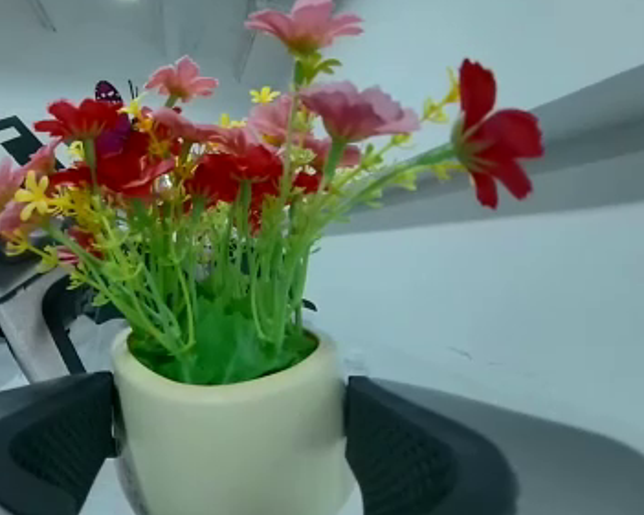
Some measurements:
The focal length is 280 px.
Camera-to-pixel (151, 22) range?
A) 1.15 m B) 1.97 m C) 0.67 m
B
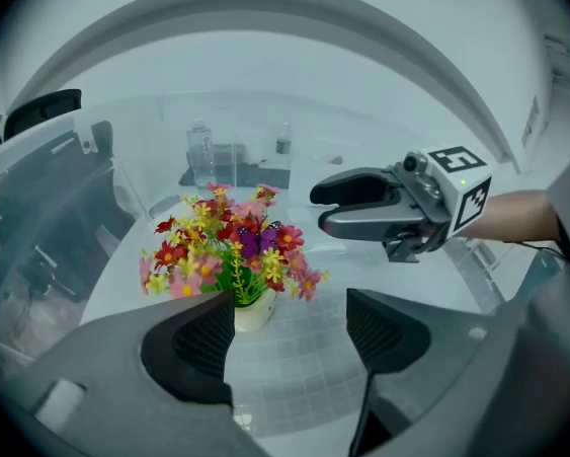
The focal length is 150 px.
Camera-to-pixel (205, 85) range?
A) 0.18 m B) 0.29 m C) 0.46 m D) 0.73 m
C
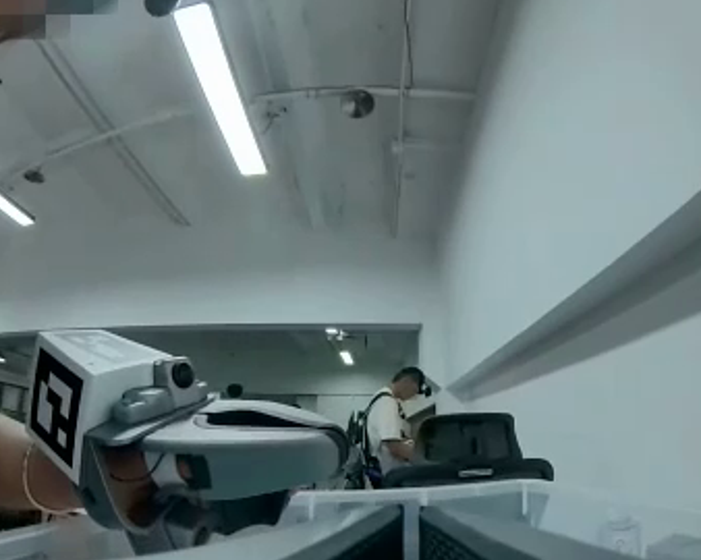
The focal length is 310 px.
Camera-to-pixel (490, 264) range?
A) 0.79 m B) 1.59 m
B
